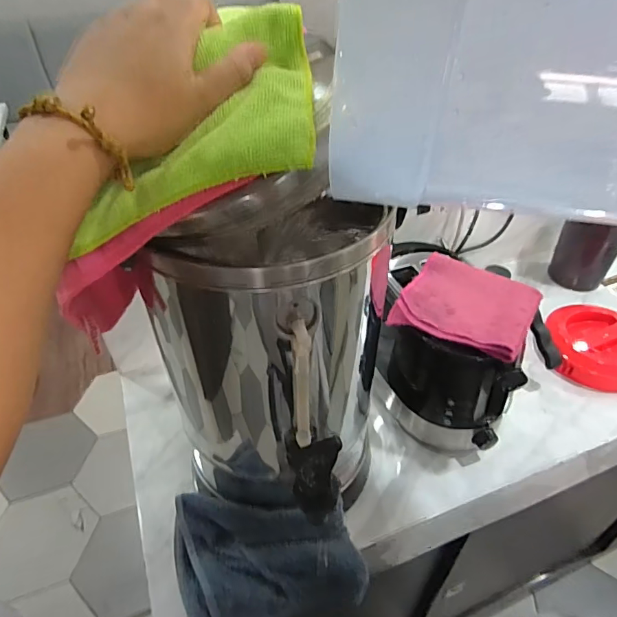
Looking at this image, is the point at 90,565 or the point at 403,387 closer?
the point at 403,387

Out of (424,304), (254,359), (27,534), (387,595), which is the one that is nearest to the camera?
(254,359)

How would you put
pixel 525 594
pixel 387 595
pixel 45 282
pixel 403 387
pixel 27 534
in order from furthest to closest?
1. pixel 27 534
2. pixel 525 594
3. pixel 387 595
4. pixel 403 387
5. pixel 45 282

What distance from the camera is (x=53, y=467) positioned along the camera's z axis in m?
1.626

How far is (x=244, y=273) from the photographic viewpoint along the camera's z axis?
338 millimetres

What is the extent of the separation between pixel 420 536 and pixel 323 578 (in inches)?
7.67

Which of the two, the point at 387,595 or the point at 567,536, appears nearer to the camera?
the point at 387,595

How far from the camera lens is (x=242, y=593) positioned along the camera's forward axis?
1.545ft

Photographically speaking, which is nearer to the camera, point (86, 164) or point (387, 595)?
point (86, 164)

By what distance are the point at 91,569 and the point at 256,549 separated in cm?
119.0

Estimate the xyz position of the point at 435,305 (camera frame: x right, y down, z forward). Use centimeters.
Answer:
(15.3, -0.3, 55.1)

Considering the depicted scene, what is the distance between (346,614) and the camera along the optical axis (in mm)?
940

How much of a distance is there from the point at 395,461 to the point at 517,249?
50.8 cm

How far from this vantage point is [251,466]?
48.8 centimetres

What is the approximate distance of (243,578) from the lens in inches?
18.73

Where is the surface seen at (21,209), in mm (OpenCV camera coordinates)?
(-135, -46, 219)

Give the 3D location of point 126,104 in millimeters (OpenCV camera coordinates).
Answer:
(-97, -108, 247)

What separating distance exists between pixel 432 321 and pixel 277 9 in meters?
0.354

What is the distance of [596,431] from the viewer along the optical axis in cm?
63.0

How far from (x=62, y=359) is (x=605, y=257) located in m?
1.987

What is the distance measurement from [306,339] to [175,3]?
217mm

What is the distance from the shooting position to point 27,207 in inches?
8.68

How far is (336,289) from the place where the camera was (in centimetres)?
37.7
